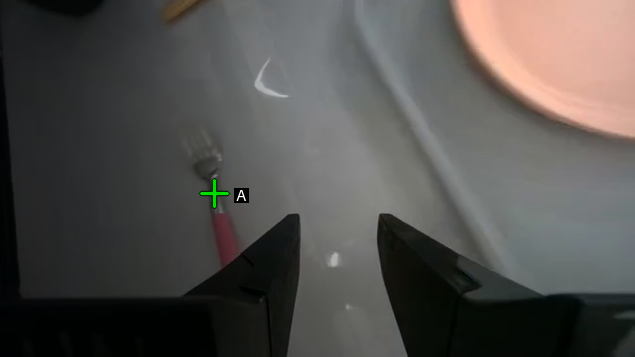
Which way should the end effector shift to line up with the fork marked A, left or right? Pretty sure it's left.
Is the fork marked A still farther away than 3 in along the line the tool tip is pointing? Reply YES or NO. YES
